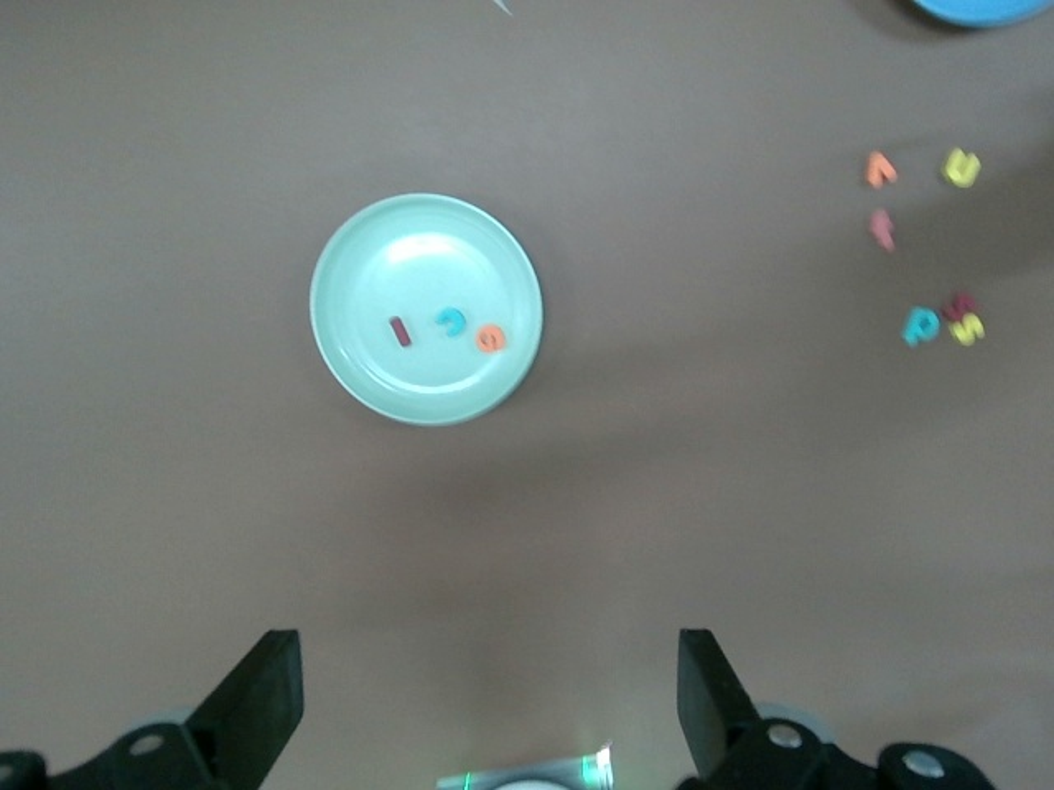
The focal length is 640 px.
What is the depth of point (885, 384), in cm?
60.2
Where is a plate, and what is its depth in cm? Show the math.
Pixel: (425, 295)
Edge pixels: (312, 309), (542, 309)
Span in pixels = 542 - 312 = 230 px
True span ≈ 19.8 cm
Depth = focal length * true span / span in pixels = 640 * 19.8 / 230 = 55.1 cm
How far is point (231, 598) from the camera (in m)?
0.633
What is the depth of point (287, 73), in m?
0.519
